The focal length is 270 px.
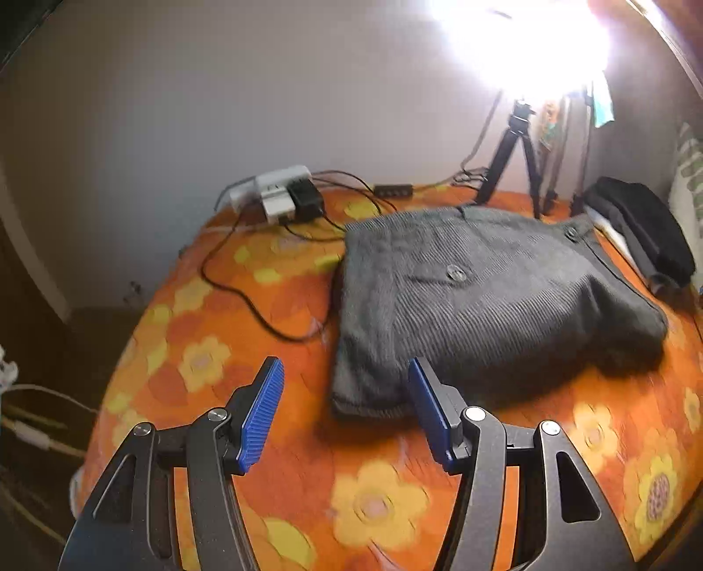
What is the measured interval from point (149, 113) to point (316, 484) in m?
0.677

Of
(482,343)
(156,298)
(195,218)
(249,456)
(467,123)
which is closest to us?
(249,456)

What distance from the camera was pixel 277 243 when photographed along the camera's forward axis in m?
0.367

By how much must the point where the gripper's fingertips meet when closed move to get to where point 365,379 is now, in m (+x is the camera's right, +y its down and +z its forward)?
(0.012, 0.025, 0.048)

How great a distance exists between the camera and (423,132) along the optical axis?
0.416m

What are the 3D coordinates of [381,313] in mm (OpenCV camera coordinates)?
(26, 17, 209)

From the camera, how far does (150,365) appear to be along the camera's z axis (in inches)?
9.18

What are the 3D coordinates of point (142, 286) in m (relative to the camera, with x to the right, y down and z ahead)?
(-0.688, -0.019, 0.717)

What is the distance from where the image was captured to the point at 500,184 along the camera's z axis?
0.462 meters

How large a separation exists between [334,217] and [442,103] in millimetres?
290

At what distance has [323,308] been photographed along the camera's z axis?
0.269m

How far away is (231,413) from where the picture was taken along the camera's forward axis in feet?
0.241

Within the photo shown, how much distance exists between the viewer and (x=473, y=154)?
0.437 m

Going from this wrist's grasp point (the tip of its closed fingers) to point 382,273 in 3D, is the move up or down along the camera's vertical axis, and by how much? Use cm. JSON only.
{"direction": "up", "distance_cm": 5.2}

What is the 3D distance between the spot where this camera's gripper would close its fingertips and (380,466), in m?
0.091

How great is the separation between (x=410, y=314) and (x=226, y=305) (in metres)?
0.205

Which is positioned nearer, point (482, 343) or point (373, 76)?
point (482, 343)

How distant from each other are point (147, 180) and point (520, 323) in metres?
0.736

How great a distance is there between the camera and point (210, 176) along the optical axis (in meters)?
0.479

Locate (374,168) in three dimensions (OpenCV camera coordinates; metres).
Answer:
(0.048, -0.231, 0.469)

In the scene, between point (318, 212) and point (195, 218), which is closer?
point (318, 212)

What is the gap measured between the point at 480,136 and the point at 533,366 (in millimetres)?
440

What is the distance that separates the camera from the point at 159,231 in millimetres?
573

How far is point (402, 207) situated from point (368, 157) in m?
0.132

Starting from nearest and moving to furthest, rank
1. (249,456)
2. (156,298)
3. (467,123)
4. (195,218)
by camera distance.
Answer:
1. (249,456)
2. (156,298)
3. (467,123)
4. (195,218)

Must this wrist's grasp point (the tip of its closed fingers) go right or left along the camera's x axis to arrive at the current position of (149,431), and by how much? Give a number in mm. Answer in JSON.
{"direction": "left", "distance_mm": 60}
